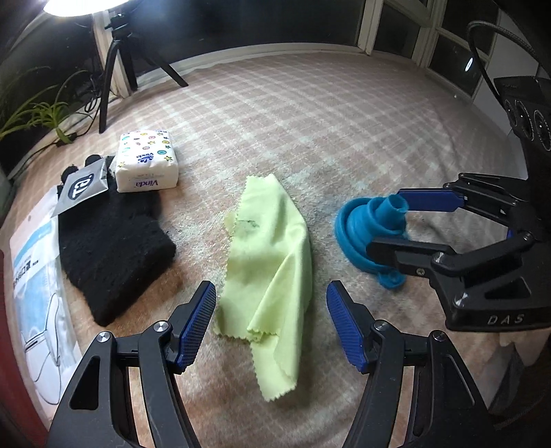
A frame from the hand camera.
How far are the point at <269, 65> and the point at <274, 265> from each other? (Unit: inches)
17.4

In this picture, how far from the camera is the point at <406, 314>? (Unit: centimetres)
12.1

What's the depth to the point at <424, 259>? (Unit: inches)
3.5

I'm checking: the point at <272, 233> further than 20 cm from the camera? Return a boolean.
False

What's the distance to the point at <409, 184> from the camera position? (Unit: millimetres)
186

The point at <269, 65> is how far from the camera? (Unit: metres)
0.361

